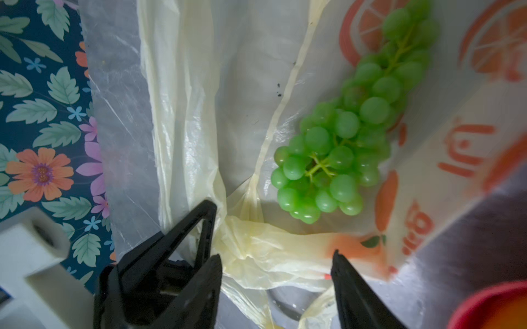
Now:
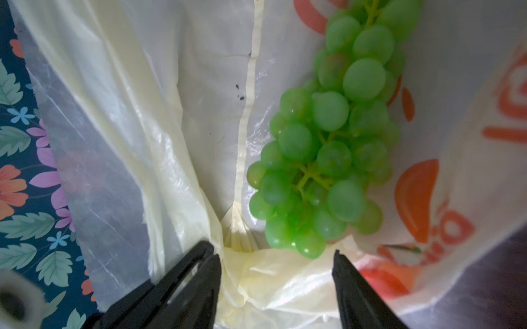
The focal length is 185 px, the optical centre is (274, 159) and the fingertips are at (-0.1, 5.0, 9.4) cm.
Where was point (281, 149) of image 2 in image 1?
[306, 142]
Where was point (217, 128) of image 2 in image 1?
[253, 113]
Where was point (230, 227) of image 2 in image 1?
[245, 193]
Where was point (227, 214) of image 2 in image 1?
[244, 183]
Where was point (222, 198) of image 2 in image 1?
[243, 169]
